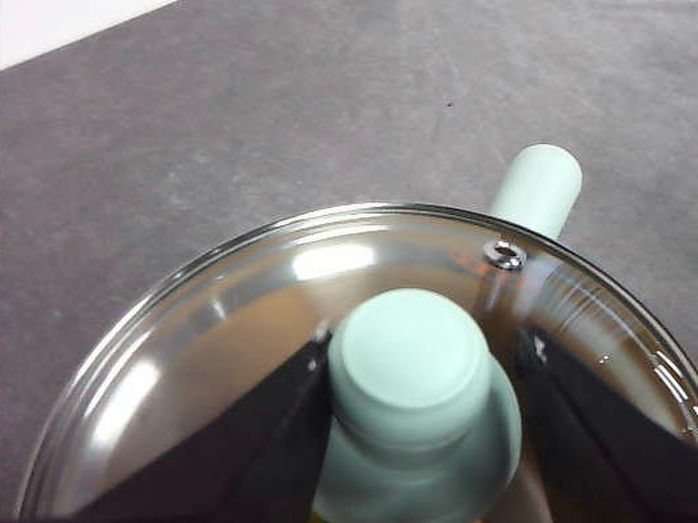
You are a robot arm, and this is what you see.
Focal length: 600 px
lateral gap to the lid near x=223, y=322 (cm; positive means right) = -5.3
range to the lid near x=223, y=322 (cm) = 15.6
